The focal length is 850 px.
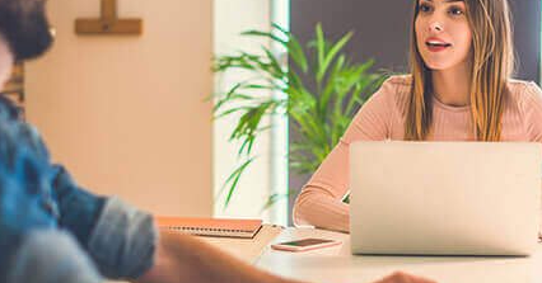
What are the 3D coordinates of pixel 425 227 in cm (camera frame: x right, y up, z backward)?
(31, -17, -170)

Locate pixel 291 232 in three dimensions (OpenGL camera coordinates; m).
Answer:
(0.05, -0.22, -2.05)

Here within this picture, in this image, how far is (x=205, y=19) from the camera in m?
3.47

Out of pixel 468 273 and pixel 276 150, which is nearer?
pixel 468 273

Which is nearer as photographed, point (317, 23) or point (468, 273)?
point (468, 273)

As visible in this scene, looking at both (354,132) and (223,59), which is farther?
(223,59)

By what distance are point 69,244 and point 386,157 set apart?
0.88 m

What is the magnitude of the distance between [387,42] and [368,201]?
2.16m

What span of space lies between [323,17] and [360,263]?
2296mm

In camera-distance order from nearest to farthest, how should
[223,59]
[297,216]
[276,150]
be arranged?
[297,216], [223,59], [276,150]

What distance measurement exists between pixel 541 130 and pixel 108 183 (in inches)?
78.5

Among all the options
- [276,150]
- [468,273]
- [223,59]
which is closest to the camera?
[468,273]

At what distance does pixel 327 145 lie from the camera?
3.29m

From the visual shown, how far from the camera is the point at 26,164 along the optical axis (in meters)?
1.06

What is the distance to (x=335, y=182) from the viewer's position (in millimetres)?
2251

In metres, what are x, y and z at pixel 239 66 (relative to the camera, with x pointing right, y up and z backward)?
(-0.12, 0.29, -3.27)

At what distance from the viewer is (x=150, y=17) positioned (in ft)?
11.6

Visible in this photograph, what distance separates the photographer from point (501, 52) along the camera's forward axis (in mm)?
2372

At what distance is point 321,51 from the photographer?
11.0 ft

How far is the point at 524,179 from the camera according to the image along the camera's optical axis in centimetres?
163

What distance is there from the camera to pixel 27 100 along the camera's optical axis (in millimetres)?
3737

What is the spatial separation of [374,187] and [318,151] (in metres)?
1.68

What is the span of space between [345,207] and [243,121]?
3.88 ft
